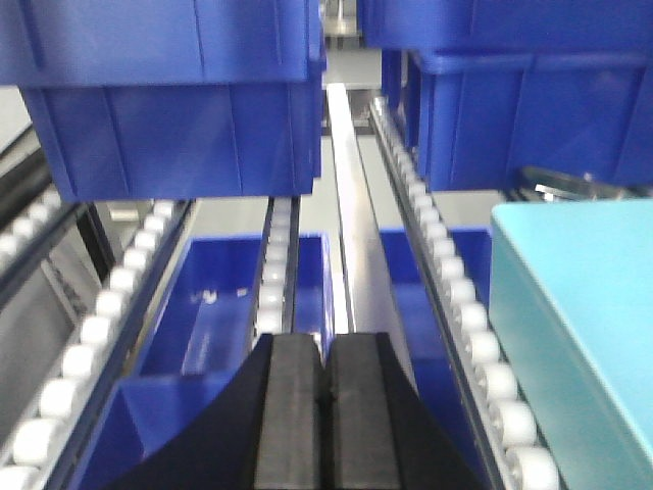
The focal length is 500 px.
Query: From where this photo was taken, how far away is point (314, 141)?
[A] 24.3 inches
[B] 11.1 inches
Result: A
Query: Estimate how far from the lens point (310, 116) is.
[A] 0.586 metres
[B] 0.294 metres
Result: A
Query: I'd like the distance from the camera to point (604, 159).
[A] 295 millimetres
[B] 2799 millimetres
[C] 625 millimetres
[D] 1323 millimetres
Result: C
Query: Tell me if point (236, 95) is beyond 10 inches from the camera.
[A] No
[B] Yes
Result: B
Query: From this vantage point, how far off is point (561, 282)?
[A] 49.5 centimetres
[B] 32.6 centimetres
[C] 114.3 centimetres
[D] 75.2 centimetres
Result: B
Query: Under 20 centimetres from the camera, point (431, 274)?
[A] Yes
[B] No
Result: B
